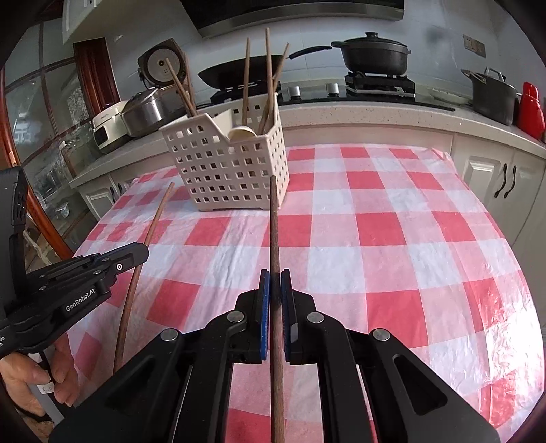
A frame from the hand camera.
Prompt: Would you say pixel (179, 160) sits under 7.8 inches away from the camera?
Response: no

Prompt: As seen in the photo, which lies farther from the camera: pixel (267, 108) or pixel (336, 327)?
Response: pixel (267, 108)

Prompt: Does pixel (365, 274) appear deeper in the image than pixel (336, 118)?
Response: no

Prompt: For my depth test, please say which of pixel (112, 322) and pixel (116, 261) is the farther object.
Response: pixel (112, 322)

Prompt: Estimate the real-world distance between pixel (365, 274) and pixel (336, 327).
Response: approximately 5.3 inches

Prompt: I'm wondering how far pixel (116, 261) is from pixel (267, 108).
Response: approximately 9.8 inches

